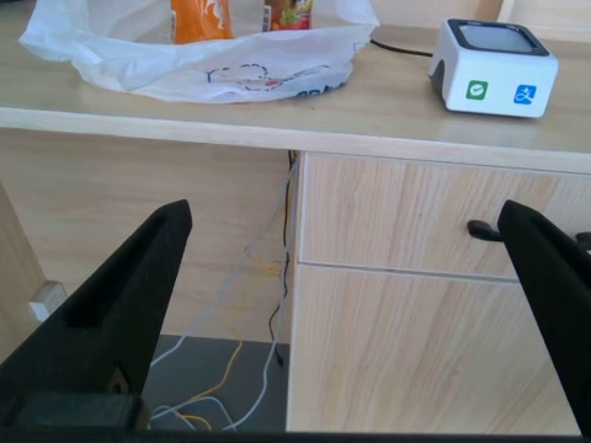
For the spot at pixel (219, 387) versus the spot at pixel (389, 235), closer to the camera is the spot at pixel (389, 235).
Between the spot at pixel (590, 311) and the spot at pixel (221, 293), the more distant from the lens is the spot at pixel (221, 293).
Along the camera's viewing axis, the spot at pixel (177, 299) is 119.0 centimetres out.
